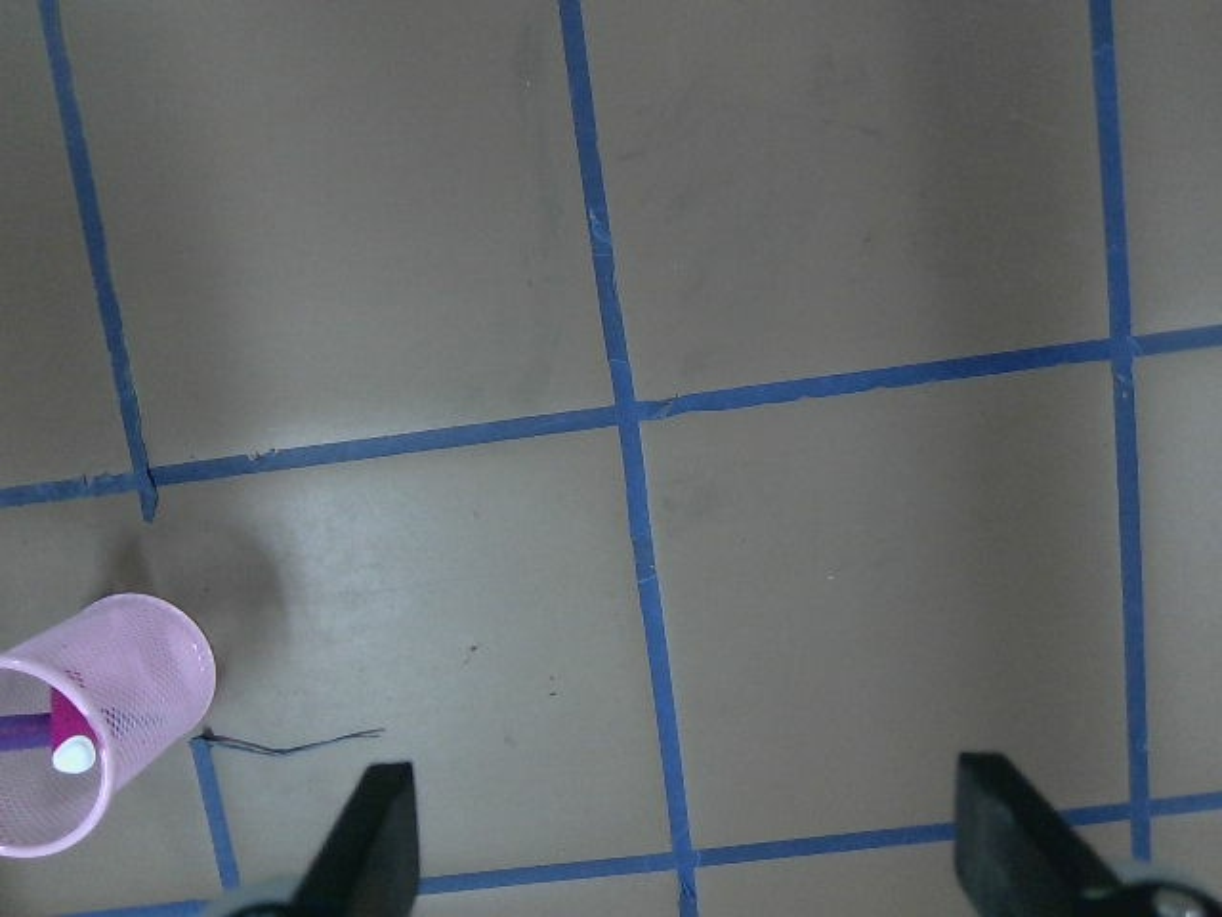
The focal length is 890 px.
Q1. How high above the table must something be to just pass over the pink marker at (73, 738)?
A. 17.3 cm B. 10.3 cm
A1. B

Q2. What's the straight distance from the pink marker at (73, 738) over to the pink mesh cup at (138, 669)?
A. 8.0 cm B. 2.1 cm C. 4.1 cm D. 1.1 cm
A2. C

